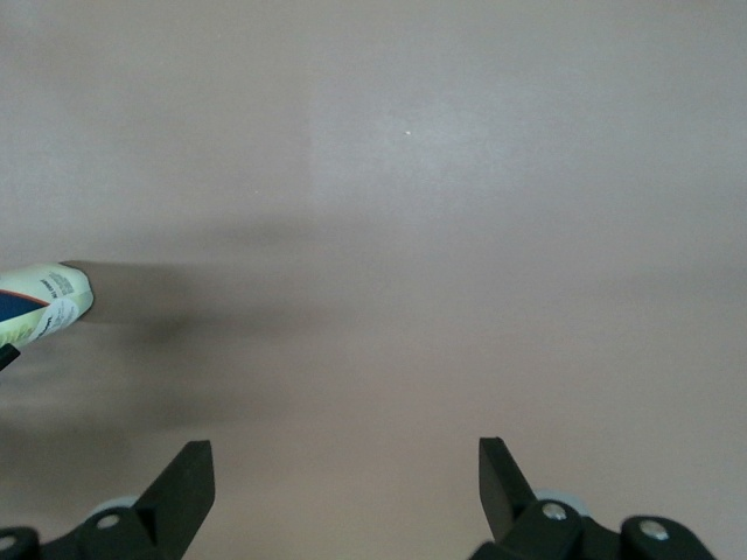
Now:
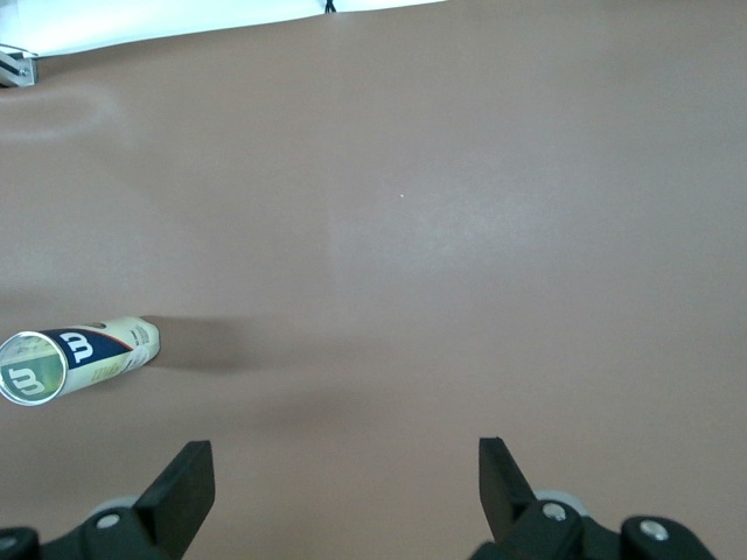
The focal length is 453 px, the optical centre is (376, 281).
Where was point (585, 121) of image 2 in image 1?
[646, 58]
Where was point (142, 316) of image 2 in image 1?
[63, 262]
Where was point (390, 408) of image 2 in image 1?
[371, 385]
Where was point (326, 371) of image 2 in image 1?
[299, 340]
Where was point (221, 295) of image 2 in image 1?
[169, 242]
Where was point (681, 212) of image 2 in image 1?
[730, 185]
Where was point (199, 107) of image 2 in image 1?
out of view
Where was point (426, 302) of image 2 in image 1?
[425, 268]
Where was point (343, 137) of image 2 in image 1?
[338, 43]
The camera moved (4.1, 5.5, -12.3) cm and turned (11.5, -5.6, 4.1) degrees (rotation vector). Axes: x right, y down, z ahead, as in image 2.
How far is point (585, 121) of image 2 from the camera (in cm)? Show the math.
Match in image 1: (646, 58)
Lens distortion: small
Without the rotation = (646, 58) rotated by (-11.5, 5.6, -4.1) degrees = (671, 133)
Parallax in x = 671 - 585 = 86 px
Pixels from centre = 671 - 376 = 295 px
Depth = (focal length · move right - pixels from centre · move ahead) / parallax = (453 · 4.1 - 295 · (-12.3)) / 86 = (1857.3 - (-3628.5)) / 86 = 5485.8 / 86 = 63.8 cm
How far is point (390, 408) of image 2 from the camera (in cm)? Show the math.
Match in image 1: (371, 385)
Lens distortion: small
Without the rotation = (371, 385) rotated by (-11.5, 5.6, -4.1) degrees = (428, 486)
Parallax in y = 486 - 408 = 78 px
Pixels from centre = 486 - 281 = 205 px
Depth = (focal length · move down - pixels from centre · move ahead) / parallax = (453 · 5.5 - 205 · (-12.3)) / 78 = (2491.5 - (-2521.5)) / 78 = 5013 / 78 = 64.3 cm
